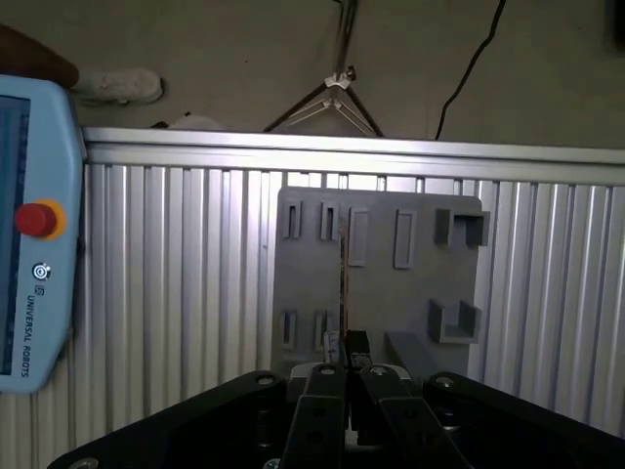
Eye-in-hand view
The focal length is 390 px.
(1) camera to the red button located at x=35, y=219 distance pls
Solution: 13.0 inches
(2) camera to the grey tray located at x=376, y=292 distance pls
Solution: 15.5 inches
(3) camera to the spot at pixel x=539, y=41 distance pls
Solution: 45.1 inches
